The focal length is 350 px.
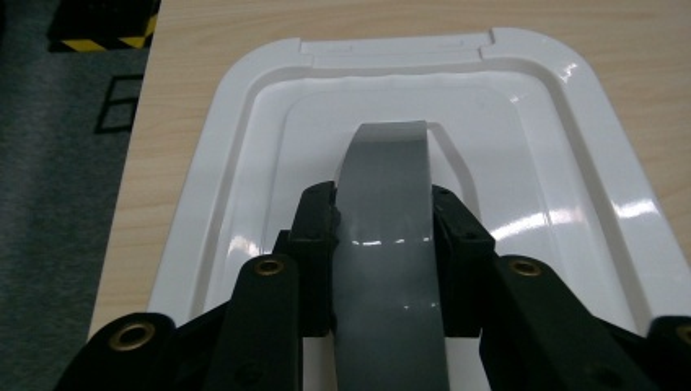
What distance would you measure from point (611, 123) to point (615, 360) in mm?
197

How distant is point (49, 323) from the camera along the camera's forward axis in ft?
2.521

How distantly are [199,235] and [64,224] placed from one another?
3.075 ft

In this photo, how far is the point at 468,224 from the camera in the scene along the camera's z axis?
0.279 ft

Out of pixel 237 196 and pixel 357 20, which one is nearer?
pixel 237 196

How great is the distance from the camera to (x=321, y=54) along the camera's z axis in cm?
22.6

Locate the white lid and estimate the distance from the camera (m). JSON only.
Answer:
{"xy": [571, 105], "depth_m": 0.207}

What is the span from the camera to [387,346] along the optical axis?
0.246 ft

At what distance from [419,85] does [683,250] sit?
0.524ft

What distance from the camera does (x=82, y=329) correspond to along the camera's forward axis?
2.505 feet

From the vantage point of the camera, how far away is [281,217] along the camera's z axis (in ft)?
0.575

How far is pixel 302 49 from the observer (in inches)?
8.92

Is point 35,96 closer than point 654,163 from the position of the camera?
No

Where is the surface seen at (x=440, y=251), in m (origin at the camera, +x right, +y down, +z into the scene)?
(0.024, 0.014, 0.086)

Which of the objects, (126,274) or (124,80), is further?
(124,80)

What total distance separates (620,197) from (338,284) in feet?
0.573

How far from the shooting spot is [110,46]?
1.097 meters

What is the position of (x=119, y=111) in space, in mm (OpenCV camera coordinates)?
(-645, -240, 1008)
